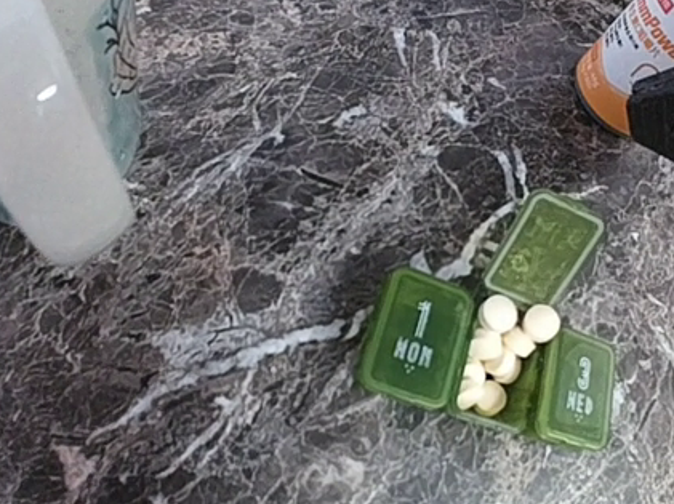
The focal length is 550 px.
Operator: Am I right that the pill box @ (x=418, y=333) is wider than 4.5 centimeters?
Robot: no
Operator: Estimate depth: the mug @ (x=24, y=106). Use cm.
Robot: approx. 5.9 centimeters
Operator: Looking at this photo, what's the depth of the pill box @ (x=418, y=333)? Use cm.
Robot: approx. 16.6 centimeters
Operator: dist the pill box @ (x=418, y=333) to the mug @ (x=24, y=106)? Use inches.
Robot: approx. 5.0 inches
